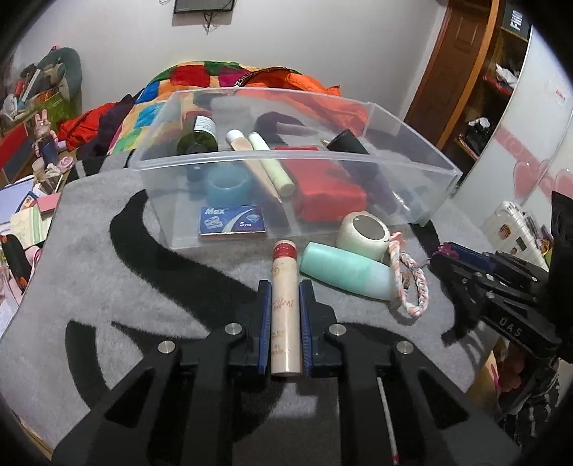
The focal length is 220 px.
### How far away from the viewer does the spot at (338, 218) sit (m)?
Somewhere near 0.16m.

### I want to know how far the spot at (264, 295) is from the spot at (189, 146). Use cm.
Around 15cm, point to point.

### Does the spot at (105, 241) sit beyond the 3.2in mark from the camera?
Yes

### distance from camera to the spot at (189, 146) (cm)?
Around 18cm.

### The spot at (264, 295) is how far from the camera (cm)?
The depth is 10cm.

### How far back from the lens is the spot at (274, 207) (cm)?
The camera is 14cm from the spot at (274, 207).

